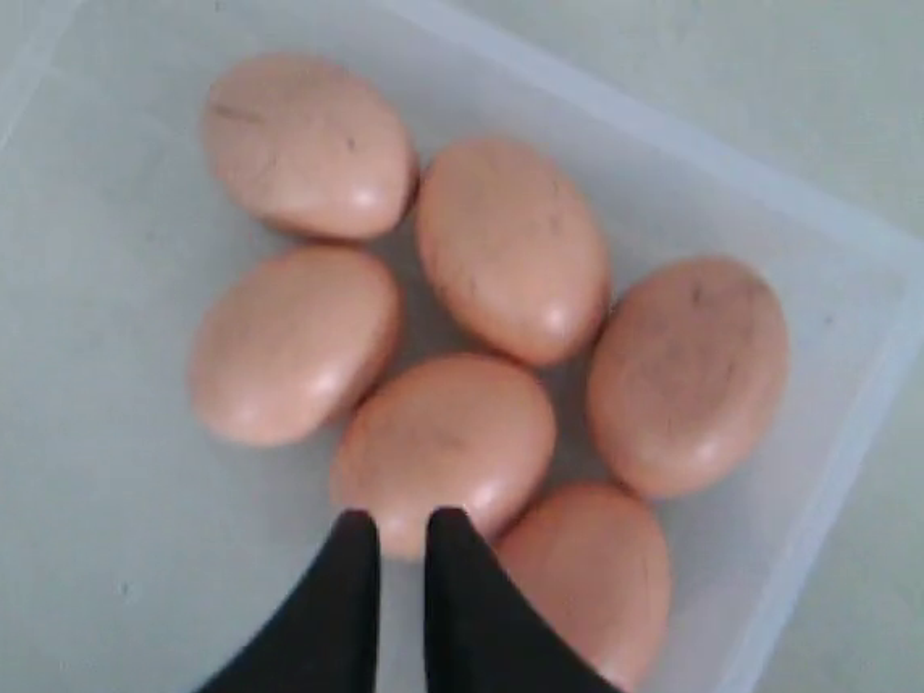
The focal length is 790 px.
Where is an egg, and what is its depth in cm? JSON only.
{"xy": [443, 451], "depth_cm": 17.5}
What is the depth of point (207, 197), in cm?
23.3
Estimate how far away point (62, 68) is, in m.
0.24
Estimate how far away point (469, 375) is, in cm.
17.9
